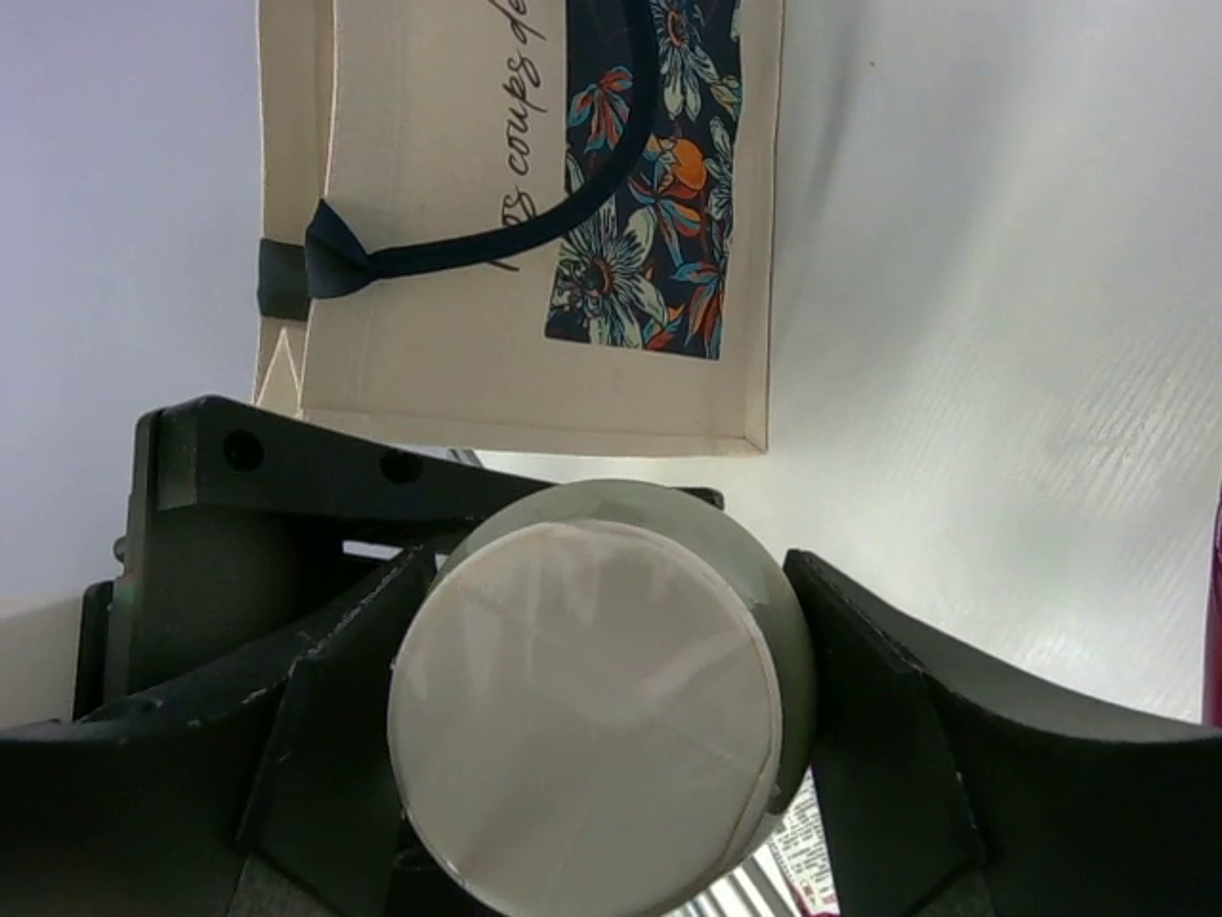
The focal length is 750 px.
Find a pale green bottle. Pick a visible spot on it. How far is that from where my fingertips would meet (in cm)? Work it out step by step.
Where the fingertips would meet: pixel (609, 564), depth ≈ 14.9 cm
Pale green bottle: pixel (592, 717), depth ≈ 8.8 cm
Forward = object depth − fingertip depth = 8.8 − 14.9 = -6.1 cm
Right of the fingertips ≈ -0.1 cm
Down from the fingertips ≈ 1.0 cm
Distance = √(forward² + right² + down²) = √((-6.1)² + (-0.1)² + 1.0²) = 6.2 cm
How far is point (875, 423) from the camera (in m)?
0.373
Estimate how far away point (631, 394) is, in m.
0.387
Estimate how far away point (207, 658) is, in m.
0.134
